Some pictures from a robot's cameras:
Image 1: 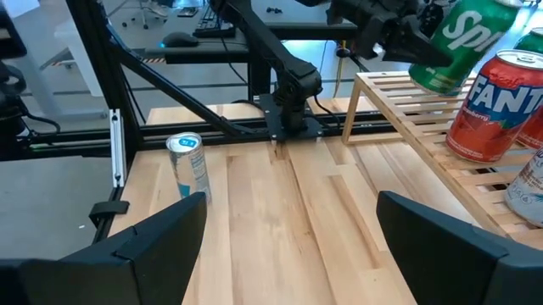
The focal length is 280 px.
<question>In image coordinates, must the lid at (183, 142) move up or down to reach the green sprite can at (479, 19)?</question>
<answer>up</answer>
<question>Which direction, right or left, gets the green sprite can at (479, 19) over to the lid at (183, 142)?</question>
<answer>left</answer>
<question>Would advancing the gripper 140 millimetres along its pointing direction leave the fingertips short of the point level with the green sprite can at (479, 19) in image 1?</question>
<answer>yes</answer>
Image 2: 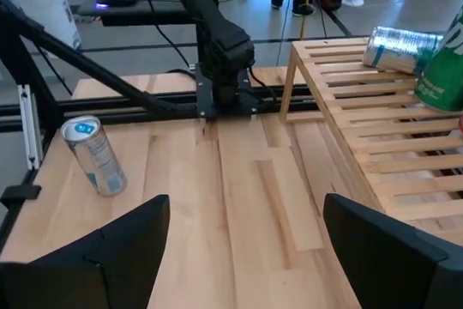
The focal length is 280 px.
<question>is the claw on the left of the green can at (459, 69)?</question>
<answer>yes</answer>
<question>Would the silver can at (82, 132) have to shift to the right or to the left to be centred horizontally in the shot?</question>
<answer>right</answer>
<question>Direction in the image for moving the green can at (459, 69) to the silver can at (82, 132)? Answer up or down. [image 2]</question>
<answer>down</answer>
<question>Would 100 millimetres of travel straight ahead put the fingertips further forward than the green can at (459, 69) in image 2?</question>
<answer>no</answer>
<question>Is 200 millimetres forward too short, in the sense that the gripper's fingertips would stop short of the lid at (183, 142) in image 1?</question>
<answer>yes</answer>
